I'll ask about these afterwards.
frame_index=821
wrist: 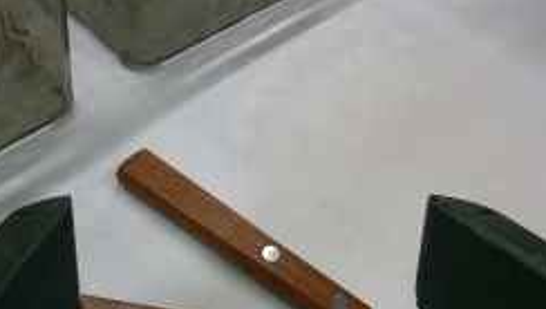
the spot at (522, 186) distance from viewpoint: 230 mm
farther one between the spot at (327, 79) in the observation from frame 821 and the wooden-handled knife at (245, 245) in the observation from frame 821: the spot at (327, 79) in the observation from frame 821
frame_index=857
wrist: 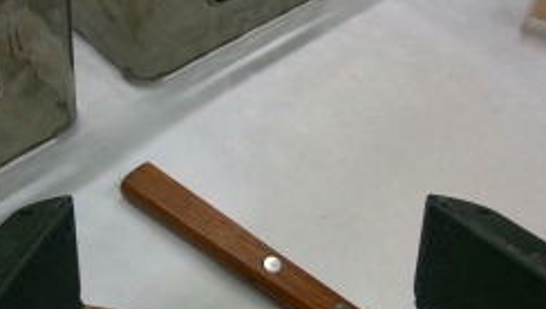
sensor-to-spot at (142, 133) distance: 199 mm
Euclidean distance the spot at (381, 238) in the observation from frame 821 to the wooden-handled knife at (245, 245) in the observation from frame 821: 58 mm
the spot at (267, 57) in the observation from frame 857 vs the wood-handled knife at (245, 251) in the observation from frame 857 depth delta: 88 mm
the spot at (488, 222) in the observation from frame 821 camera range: 89 mm
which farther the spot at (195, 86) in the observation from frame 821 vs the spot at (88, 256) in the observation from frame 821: the spot at (195, 86) in the observation from frame 821
